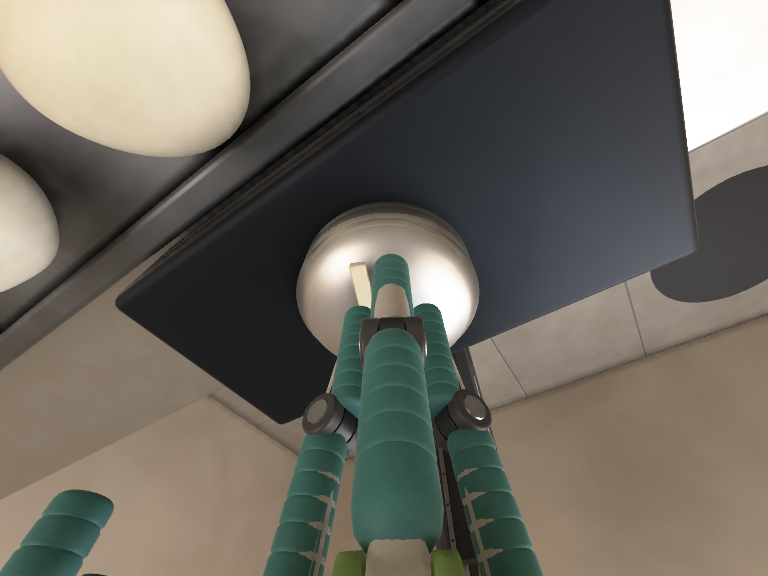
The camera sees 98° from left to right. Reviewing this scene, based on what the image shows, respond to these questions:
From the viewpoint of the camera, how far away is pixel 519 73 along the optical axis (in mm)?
156

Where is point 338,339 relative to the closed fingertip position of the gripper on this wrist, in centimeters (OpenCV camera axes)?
(-3.1, 1.9, 6.7)

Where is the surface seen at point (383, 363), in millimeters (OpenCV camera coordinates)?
(0, 16, 69)

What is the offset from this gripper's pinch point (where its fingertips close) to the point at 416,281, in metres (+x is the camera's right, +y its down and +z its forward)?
(0.013, -0.015, 0.042)

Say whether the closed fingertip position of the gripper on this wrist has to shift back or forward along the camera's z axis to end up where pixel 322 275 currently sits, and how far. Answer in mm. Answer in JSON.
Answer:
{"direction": "forward", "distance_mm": 46}

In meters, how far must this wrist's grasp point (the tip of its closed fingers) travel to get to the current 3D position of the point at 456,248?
0.068

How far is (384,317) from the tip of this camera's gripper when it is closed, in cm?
4.5

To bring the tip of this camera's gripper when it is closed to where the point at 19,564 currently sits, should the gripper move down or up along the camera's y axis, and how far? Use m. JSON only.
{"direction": "down", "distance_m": 0.047}

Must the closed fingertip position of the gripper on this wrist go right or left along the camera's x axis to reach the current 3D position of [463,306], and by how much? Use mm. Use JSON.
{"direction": "right", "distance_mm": 41}

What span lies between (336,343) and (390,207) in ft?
0.284

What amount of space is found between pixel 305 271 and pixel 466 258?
89 millimetres

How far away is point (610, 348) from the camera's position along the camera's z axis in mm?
1496

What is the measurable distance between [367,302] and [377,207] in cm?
5.3

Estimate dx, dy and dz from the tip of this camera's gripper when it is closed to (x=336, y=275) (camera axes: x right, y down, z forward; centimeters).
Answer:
(-2.8, -1.9, 4.4)

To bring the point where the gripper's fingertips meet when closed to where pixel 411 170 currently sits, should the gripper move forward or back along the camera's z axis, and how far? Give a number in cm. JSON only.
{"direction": "forward", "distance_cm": 4.9}

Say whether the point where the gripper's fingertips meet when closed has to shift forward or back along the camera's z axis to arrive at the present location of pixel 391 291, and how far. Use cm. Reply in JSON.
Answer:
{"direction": "back", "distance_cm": 2.8}

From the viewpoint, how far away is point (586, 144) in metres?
0.173

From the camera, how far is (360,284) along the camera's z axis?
0.169 metres

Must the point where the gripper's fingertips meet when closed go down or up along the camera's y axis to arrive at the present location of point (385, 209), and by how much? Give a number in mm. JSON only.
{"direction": "up", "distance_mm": 55}

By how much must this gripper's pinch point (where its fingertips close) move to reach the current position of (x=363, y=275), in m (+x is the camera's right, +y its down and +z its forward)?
(-0.014, -0.018, 0.033)
